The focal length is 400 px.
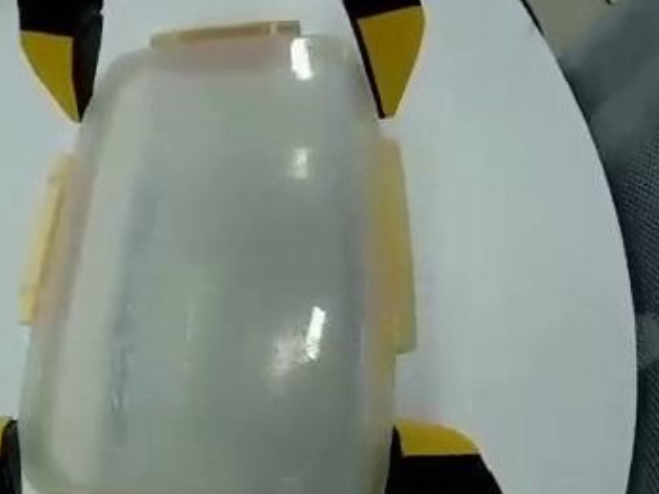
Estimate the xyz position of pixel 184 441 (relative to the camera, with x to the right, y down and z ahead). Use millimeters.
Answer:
(-41, 60, 106)

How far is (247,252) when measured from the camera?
13.4 centimetres

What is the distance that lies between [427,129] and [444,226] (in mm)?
57

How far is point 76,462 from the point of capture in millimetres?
96

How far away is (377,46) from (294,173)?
0.182 feet

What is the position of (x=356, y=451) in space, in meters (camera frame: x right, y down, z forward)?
(0.011, 0.060, 0.109)

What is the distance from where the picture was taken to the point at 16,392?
0.492 ft

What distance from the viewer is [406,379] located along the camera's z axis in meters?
0.168

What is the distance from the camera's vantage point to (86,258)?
124 millimetres

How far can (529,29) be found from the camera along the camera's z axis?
0.255m

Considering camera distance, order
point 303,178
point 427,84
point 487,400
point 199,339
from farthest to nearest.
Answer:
point 427,84 → point 487,400 → point 303,178 → point 199,339

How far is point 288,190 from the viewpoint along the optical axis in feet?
0.466

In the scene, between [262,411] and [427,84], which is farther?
[427,84]

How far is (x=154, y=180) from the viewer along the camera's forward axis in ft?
0.451

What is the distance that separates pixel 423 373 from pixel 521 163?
0.128 m

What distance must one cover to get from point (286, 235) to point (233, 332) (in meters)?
0.037

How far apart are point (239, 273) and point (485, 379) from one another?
0.122m

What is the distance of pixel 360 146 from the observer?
15.0 cm

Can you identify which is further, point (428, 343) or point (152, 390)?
point (428, 343)

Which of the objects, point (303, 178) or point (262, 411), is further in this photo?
point (303, 178)

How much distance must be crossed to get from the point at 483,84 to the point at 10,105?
33.6 cm

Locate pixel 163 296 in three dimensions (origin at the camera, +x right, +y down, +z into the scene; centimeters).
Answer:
(-5.5, 1.7, 12.6)

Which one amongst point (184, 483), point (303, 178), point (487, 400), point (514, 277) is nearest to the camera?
point (184, 483)
